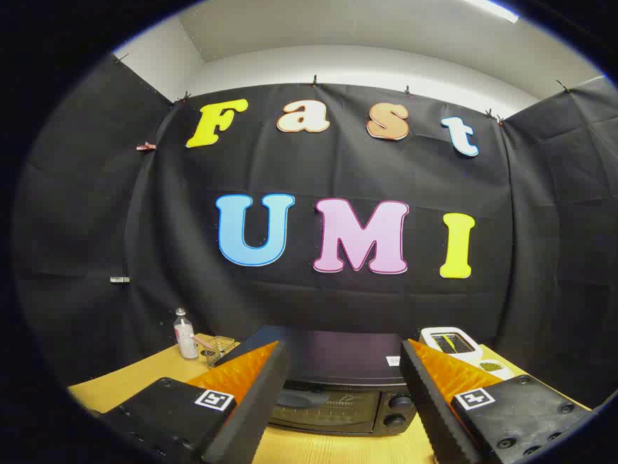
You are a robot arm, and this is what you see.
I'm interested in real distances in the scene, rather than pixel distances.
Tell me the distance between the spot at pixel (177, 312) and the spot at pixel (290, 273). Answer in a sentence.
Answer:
A straight line from the spot at pixel (177, 312) to the spot at pixel (290, 273) would be 44.6 centimeters long.
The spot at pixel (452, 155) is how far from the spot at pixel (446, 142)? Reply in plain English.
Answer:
Straight-line distance, the spot at pixel (446, 142) to the spot at pixel (452, 155): 8.2 centimeters.
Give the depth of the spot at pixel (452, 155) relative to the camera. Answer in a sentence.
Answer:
The distance between the lens and the spot at pixel (452, 155) is 87.3 centimeters.
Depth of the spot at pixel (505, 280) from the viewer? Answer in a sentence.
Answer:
Relative to the camera, the spot at pixel (505, 280) sits at a depth of 75.9 centimeters.
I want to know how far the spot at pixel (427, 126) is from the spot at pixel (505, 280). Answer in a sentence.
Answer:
In the real scene, the spot at pixel (427, 126) and the spot at pixel (505, 280) are separated by 92.4 centimeters, point to point.
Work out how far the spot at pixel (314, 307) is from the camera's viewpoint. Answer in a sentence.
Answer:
The distance between the lens and the spot at pixel (314, 307) is 82.8 centimeters.
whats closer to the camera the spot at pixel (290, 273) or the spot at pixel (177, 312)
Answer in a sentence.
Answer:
Of the spot at pixel (290, 273) and the spot at pixel (177, 312), the lower depth value goes to the spot at pixel (177, 312).
